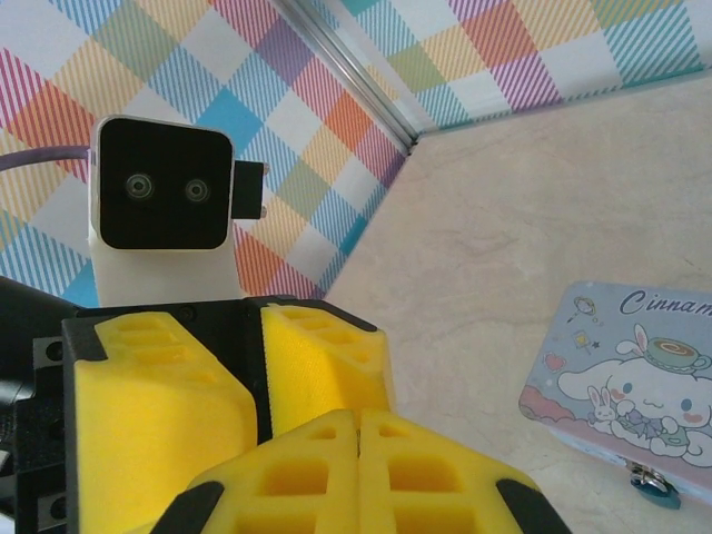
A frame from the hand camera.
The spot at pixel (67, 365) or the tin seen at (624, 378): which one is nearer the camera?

the spot at pixel (67, 365)

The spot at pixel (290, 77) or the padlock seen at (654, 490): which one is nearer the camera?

the padlock seen at (654, 490)

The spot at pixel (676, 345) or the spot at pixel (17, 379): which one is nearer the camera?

the spot at pixel (17, 379)

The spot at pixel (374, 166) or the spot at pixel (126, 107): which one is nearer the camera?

the spot at pixel (126, 107)

